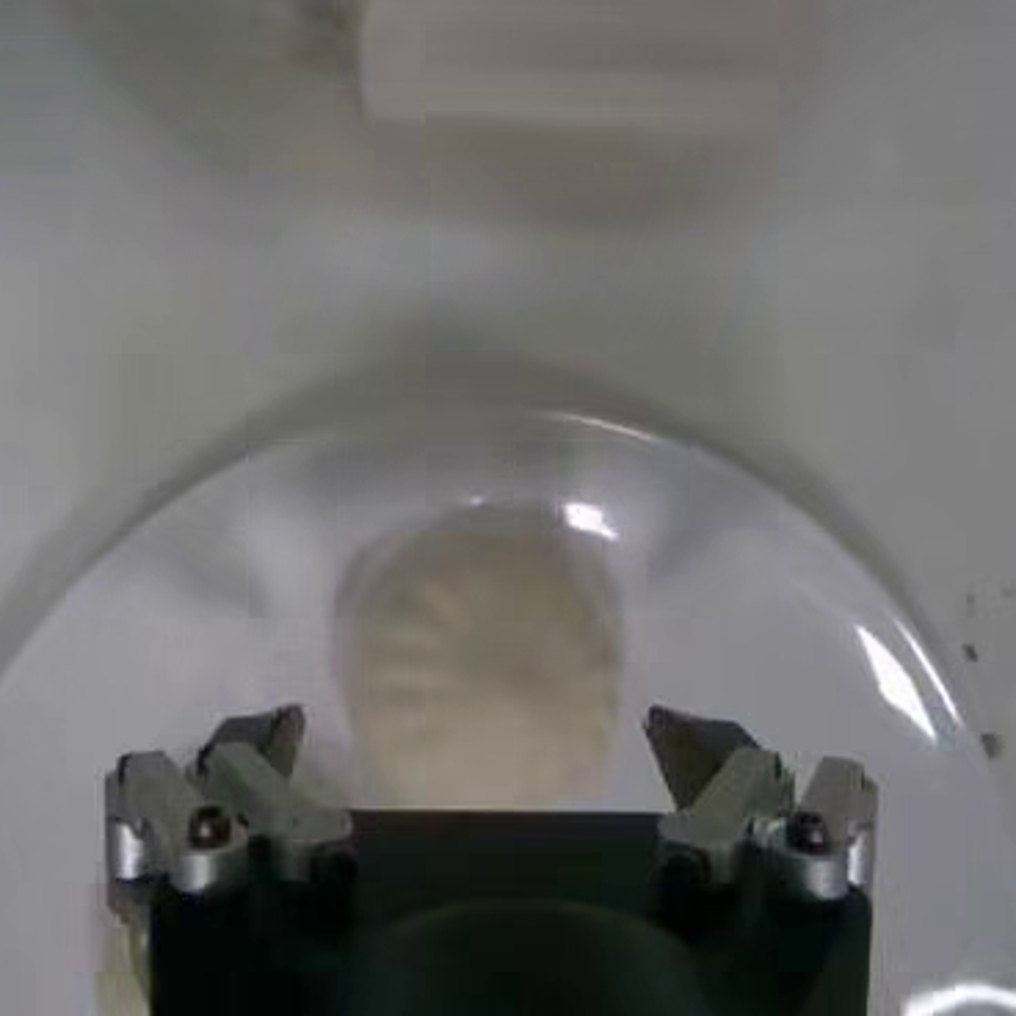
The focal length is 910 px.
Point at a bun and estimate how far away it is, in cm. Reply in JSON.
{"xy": [473, 672], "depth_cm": 26.1}
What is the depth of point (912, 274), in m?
0.299
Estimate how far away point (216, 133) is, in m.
0.273
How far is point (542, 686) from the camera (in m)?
0.263
